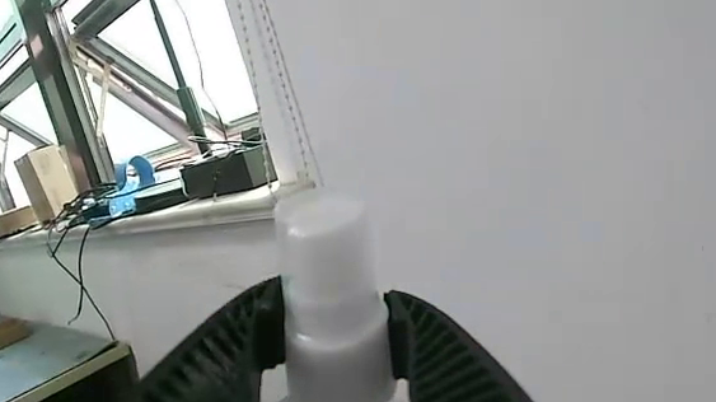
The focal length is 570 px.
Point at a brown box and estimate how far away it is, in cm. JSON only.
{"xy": [47, 182], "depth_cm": 139.6}
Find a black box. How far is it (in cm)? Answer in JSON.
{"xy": [225, 174], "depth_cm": 89.1}
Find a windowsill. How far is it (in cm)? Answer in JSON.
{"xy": [207, 209], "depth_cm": 85.6}
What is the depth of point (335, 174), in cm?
67.5
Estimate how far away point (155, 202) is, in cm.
104.5
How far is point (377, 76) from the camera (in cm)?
58.9
